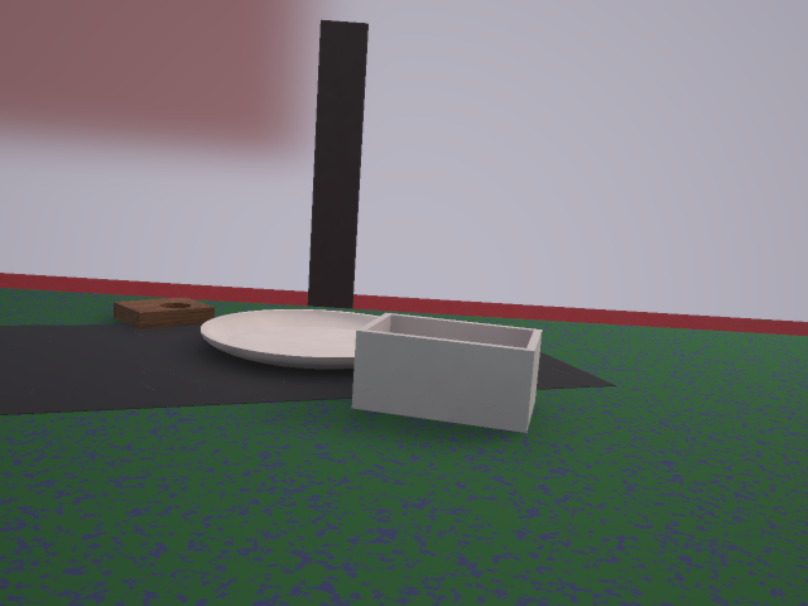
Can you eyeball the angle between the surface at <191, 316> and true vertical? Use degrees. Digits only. 1
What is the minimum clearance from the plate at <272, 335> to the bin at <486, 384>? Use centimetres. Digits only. 1.0
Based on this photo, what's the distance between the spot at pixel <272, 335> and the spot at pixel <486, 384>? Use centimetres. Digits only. 27.8
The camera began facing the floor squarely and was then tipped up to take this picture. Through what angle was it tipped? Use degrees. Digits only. 81
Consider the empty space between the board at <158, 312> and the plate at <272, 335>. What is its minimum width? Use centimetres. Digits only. 4.4
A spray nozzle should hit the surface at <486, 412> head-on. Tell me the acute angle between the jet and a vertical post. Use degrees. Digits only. 90
